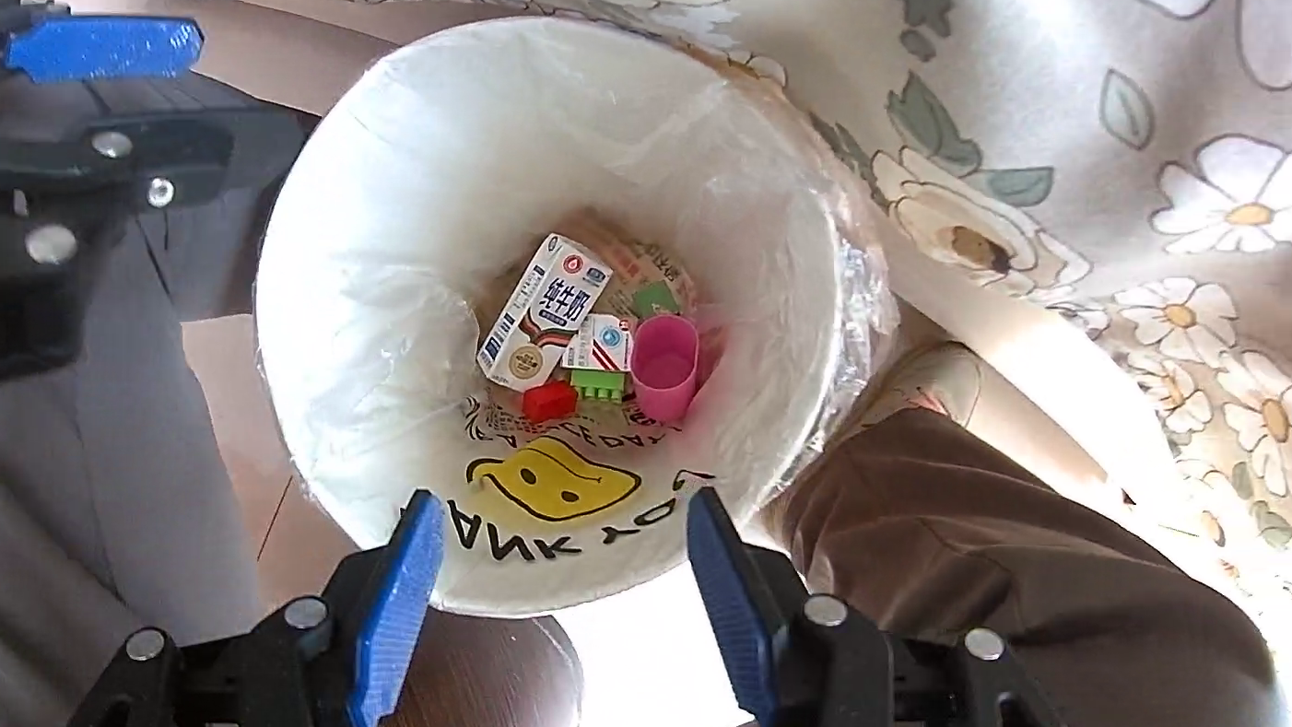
Input: width of the pink cup? Answer in centimetres. Round it. Return JSON.
Output: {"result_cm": 5}
Input: How long is the pink cup from one end to the other? Answer in centimetres. Round it. Return JSON.
Output: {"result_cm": 8}
Input: Tell me the distance between the camera and the red block. Answer in centimetres. Round it. Return JSON.
Output: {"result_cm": 43}
